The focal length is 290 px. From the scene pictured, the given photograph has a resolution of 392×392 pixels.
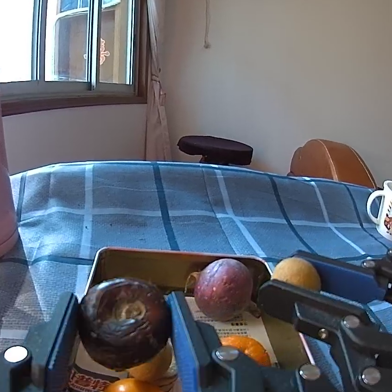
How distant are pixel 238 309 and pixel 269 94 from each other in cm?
248.3

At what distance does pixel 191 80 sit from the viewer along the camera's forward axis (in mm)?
2496

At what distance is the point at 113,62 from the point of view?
78.64 inches

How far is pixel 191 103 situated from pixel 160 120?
37.7 cm

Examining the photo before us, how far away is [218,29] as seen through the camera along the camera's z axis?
2298 millimetres

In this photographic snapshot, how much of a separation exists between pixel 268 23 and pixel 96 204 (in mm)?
2554

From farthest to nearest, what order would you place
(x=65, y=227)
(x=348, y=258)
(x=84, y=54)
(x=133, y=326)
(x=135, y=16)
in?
1. (x=135, y=16)
2. (x=84, y=54)
3. (x=348, y=258)
4. (x=65, y=227)
5. (x=133, y=326)

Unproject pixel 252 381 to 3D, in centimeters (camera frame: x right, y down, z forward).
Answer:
(1.9, 4.9, 6.5)

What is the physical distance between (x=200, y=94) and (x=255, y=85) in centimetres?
51.9

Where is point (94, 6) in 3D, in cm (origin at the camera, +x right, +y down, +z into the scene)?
(-56.5, -128.4, 149.4)

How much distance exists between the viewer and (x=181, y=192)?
42.4 centimetres

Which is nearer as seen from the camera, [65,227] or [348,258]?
[65,227]

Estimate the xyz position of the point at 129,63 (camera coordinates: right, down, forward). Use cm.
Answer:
(-48.6, -110.9, 213.1)

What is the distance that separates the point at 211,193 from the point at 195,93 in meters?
2.287

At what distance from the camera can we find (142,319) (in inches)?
3.93

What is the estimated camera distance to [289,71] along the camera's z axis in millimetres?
2285

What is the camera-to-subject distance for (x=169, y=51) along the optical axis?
2.443 meters

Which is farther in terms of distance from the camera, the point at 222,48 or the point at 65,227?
the point at 222,48

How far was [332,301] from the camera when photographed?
10.8cm

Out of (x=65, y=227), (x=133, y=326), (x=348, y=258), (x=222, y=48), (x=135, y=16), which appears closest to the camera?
(x=133, y=326)

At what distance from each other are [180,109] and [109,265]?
8.278 ft

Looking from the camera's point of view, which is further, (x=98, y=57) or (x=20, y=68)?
(x=98, y=57)

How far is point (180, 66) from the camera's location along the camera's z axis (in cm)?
247.1
